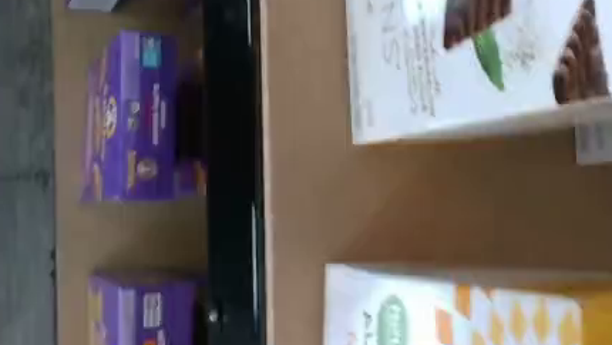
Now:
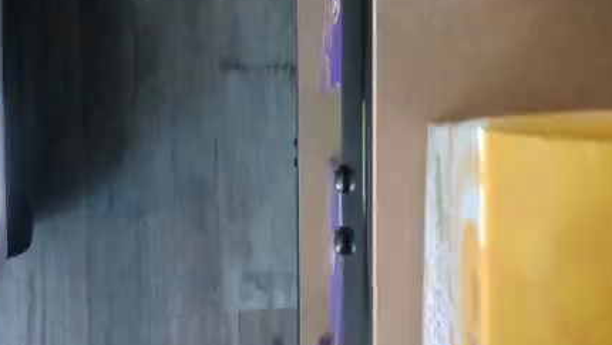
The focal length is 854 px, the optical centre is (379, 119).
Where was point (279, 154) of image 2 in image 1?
[31, 266]
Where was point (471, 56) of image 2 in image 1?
[348, 205]
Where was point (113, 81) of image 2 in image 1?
out of view
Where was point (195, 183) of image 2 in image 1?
out of view
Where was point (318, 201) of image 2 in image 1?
[79, 315]
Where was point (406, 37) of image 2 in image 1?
[297, 193]
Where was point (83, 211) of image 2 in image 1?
out of view
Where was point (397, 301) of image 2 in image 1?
out of view
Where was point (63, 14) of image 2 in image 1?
out of view
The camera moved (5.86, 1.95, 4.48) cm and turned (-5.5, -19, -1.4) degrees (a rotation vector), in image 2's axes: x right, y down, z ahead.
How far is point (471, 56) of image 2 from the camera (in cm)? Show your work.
Match in image 1: (348, 205)
Lens distortion: small
Corrected for the turn = (348, 205) rotated by (5.5, 19, 1.4) degrees = (637, 127)
Disparity in x = 637 - 471 = 166 px
Pixels from centre = 637 - 379 = 258 px
Depth = (focal length * move right - pixels from centre * move ahead) / disparity = (854 * 5.86 - 258 * 4.48) / 166 = (5004.44 - 1155.84) / 166 = 3848.6 / 166 = 23.2 cm
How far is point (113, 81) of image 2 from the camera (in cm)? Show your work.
Match in image 1: out of view, so can't triangulate
Estimated depth: about 92.5 cm
